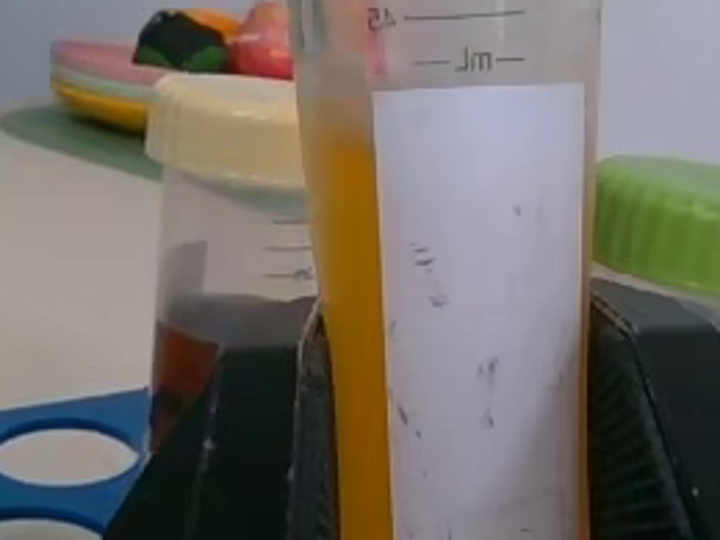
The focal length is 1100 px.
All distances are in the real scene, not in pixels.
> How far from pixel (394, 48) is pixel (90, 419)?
14.9 centimeters
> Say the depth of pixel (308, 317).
9.4 centimeters
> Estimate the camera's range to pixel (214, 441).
7.5 centimeters
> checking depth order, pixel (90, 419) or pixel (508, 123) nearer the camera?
pixel (508, 123)
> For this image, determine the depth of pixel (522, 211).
8.6 centimeters
